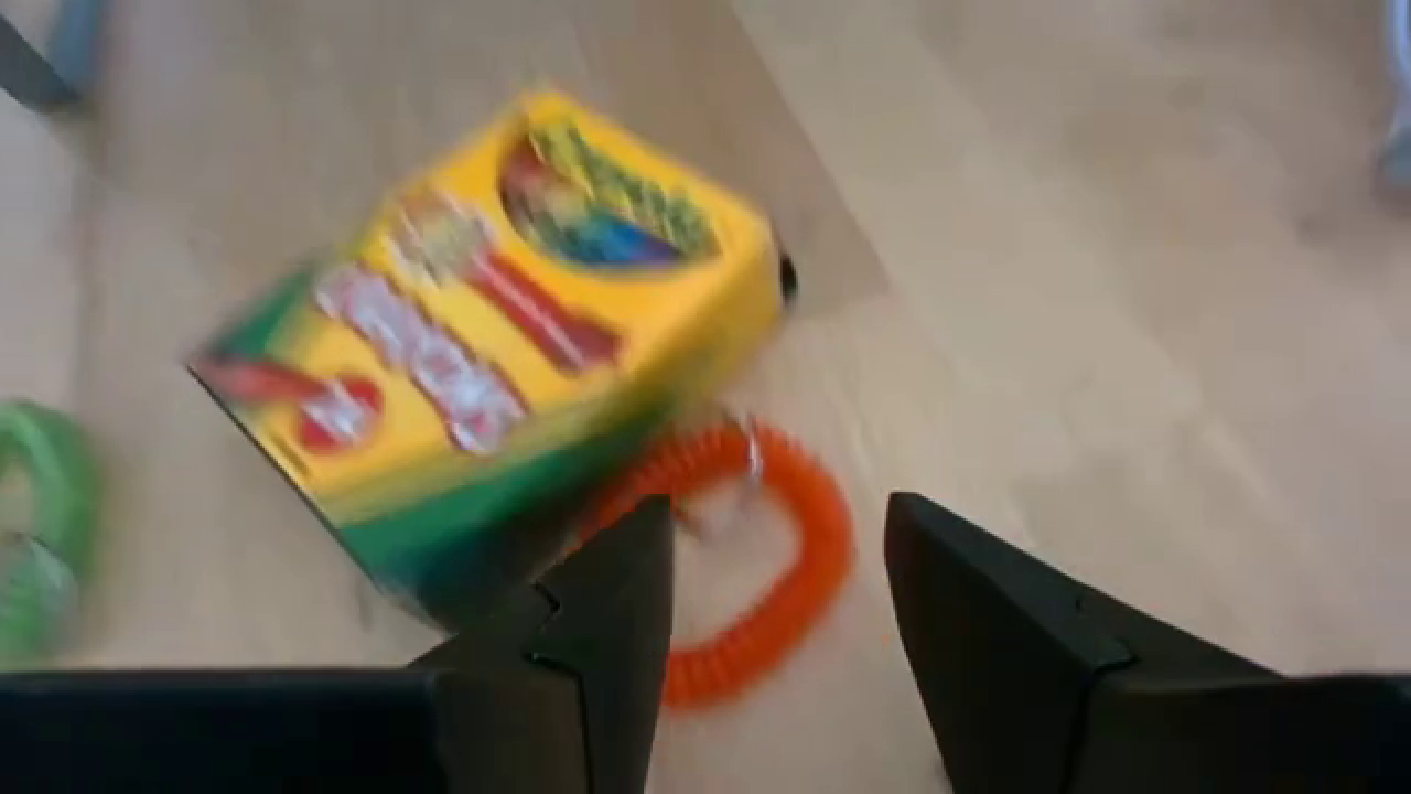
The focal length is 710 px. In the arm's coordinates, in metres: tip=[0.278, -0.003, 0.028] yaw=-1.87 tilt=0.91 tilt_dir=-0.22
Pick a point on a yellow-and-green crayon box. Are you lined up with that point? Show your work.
Yellow-and-green crayon box: pixel (497, 331)
Spot straight below the gripper: (781, 583)
Offset right in the image: about -0.051 m
Offset up in the image: about 0.041 m
Image right, in the arm's axes = (cos(yaw), sin(yaw)) = (cos(-1.87), sin(-1.87)) = (-0.295, -0.956)
Image up, in the arm's axes = (-sin(yaw), cos(yaw)) = (0.956, -0.295)
Move = offset right * image right + offset up * image up = -0.051 * (-0.295, -0.956) + 0.041 * (0.956, -0.295) = (0.054, 0.037) m
Goal = tip + move = (0.278, -0.003) + (0.054, 0.037) = (0.332, 0.034) m
Length of the move = sqrt(0.054^2 + 0.037^2) = 0.065 m
Lined up (within 0.02 m)? 0.065 >= 0.02, so no
